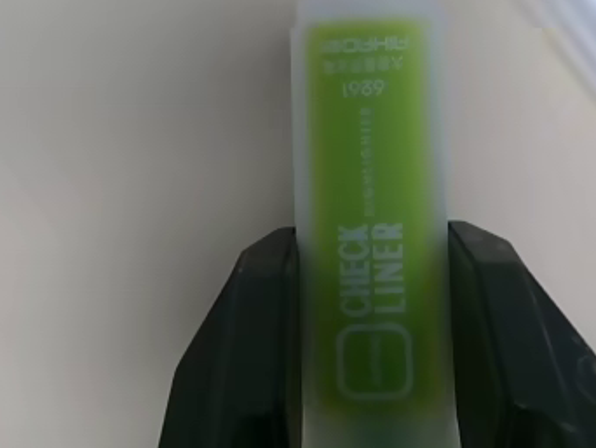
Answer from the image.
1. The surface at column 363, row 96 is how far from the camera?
The camera is 112 mm from the surface at column 363, row 96.
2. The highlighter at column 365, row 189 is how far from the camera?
The camera is 111 mm from the highlighter at column 365, row 189.
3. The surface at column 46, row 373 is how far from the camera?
The camera is 160 mm from the surface at column 46, row 373.
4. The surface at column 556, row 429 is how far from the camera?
The camera is 76 mm from the surface at column 556, row 429.
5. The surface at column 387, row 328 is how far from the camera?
The camera is 107 mm from the surface at column 387, row 328.
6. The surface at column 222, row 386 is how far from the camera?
The camera is 83 mm from the surface at column 222, row 386.
